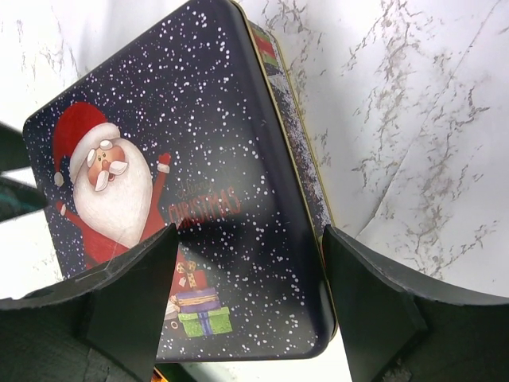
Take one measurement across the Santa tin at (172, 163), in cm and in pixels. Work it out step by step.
Real size ~ 16.1 cm
Edge pixels: (136, 40), (229, 359)
Apparent size = sqrt((229 - 136)**2 + (359 - 40)**2) = 332 px
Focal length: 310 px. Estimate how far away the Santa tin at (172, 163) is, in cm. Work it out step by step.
Depth = focal length * real size / apparent size = 310 * 16.1 / 332 = 15.0 cm
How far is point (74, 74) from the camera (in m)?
0.283
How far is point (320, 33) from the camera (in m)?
0.168
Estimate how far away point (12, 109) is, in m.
0.352
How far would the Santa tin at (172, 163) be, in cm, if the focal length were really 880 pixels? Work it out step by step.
Depth = focal length * real size / apparent size = 880 * 16.1 / 332 = 42.7 cm
